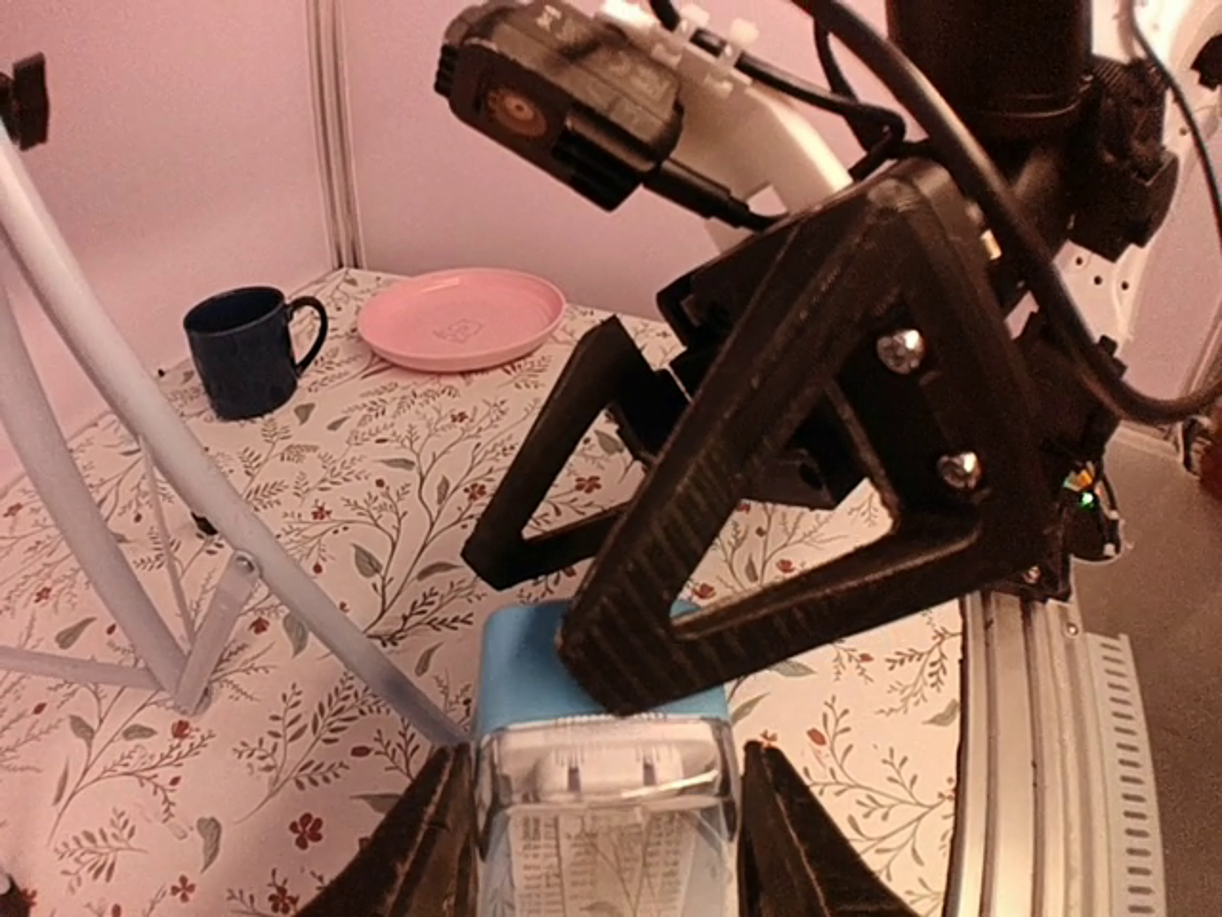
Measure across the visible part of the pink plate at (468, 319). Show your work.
True size: about 19.4 cm
Edge pixels: (358, 320), (560, 320)
Apparent size = 560 - 358 = 202 px
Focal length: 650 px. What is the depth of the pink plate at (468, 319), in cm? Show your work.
Distance = focal length * true size / apparent size = 650 * 19.4 / 202 = 62.4 cm
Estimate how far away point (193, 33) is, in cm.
47.2
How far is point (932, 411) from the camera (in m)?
0.088
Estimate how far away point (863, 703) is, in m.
0.302
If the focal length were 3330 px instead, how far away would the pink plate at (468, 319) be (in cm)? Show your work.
Distance = focal length * true size / apparent size = 3330 * 19.4 / 202 = 319.8 cm
